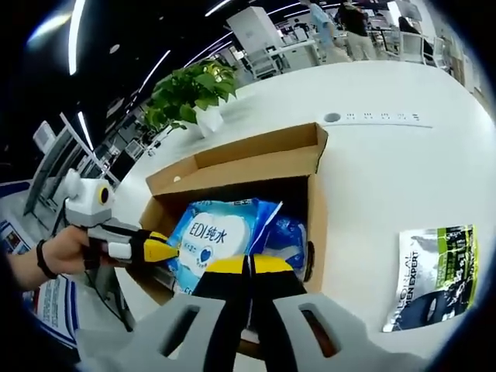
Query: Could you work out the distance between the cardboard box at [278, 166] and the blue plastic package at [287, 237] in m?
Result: 0.086
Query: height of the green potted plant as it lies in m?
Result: 0.251
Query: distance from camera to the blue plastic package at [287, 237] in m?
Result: 0.144
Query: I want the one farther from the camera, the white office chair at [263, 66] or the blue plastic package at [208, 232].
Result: white office chair
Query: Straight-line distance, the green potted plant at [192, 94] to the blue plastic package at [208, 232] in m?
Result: 0.469
